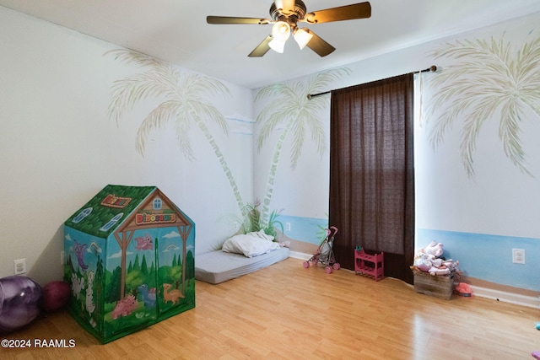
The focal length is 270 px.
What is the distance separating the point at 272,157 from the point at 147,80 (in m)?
1.96

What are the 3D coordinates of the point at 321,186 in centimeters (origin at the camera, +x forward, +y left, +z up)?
(363, -69, -9)

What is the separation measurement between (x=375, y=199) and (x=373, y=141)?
67 centimetres

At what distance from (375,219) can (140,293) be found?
8.11ft

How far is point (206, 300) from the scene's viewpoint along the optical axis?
2.56 m

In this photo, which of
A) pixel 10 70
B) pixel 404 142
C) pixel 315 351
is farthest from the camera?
pixel 404 142

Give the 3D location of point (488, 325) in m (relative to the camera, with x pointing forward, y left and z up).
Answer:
(2.08, -1.67, -1.11)

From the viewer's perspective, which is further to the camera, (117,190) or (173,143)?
(173,143)

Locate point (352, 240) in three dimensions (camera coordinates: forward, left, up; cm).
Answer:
(330, -100, -74)

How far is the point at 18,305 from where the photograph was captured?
1948 mm

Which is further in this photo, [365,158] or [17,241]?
[365,158]

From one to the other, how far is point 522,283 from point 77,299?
150 inches

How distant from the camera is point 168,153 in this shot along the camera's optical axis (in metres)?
3.34

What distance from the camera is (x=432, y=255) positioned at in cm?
269

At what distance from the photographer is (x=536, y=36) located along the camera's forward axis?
232cm

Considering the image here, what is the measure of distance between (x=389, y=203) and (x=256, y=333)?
1.96 m

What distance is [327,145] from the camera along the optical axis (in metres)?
3.56

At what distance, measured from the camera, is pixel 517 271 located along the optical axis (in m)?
2.41

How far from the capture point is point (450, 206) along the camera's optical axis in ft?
8.95

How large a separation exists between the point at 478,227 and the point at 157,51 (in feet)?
12.4

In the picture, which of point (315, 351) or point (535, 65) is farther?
point (535, 65)

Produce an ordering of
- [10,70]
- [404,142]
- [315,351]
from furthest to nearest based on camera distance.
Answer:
1. [404,142]
2. [10,70]
3. [315,351]

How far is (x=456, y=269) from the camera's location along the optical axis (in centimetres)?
262
